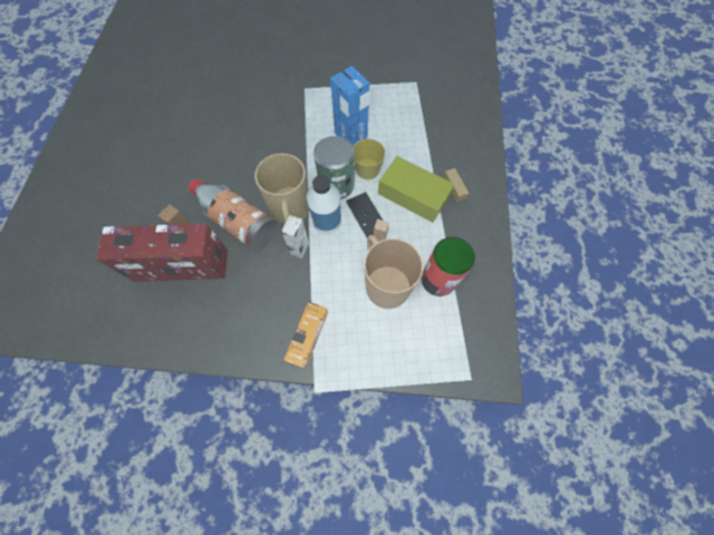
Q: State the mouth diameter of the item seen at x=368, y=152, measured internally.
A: 0.064 m
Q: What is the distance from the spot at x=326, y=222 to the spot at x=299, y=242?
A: 0.063 m
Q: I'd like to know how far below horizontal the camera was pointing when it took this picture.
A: 69°
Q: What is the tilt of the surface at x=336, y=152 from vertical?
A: 90°
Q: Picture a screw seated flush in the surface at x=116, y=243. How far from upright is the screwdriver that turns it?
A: 0°
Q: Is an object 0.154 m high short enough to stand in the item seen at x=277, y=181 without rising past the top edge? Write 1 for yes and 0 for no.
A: 0
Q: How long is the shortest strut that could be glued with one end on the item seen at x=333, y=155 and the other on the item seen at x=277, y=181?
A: 0.024 m
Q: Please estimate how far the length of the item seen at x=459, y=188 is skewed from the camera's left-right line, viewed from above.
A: 70°
